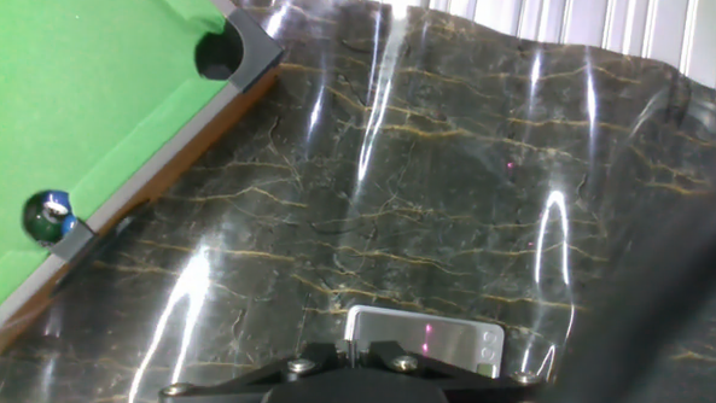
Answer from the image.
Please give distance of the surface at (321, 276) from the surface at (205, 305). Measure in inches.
around 3.4 in

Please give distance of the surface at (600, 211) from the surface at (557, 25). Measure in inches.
around 6.3 in

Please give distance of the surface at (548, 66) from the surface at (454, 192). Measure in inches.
around 5.3 in

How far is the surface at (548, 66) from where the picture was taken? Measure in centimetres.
around 45.3 cm

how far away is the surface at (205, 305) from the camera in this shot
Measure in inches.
around 15.8 in

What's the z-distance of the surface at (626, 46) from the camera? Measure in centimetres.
around 46.8 cm

